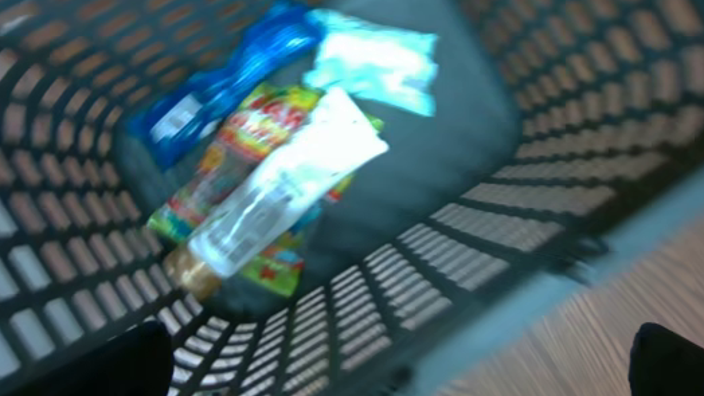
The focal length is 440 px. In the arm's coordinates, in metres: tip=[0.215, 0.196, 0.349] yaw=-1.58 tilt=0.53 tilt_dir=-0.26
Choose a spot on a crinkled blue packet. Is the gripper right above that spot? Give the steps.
Crinkled blue packet: at (180, 120)
Where the gripper would land: (343, 247)
Gap right in the picture ~ -0.145 m
Gap up in the picture ~ 0.113 m
Picture right, in the arm's axes = (cos(yaw), sin(yaw)) = (cos(-1.58), sin(-1.58)) = (-0.009, -1.000)
Picture up, in the arm's axes = (-sin(yaw), cos(yaw)) = (1.000, -0.009)
Move = gap right * picture right + gap up * picture up = -0.145 * (-0.009, -1.000) + 0.113 * (1.000, -0.009) = (0.114, 0.144) m
Target = tip + move = (0.215, 0.196) + (0.114, 0.144) = (0.329, 0.340) m
Distance to move = sqrt(0.114**2 + 0.144**2) = 0.184 m
Lined up (within 0.02 m)? 0.184 >= 0.02, so no
